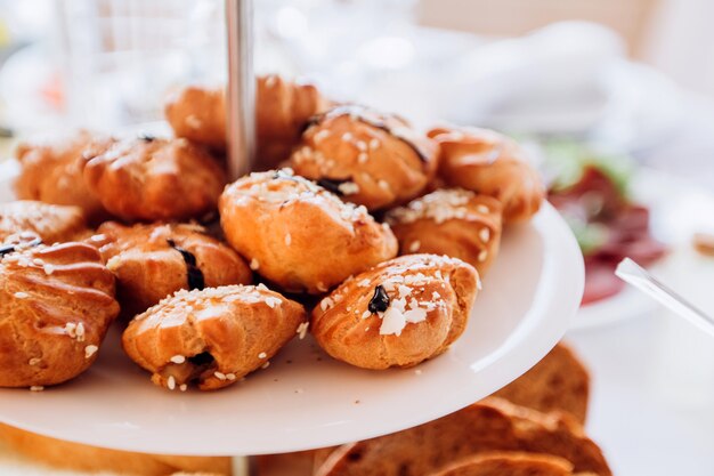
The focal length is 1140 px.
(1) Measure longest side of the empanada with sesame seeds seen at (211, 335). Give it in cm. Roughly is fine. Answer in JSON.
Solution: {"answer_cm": 6}
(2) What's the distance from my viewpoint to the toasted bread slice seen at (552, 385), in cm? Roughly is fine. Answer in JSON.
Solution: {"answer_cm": 53}
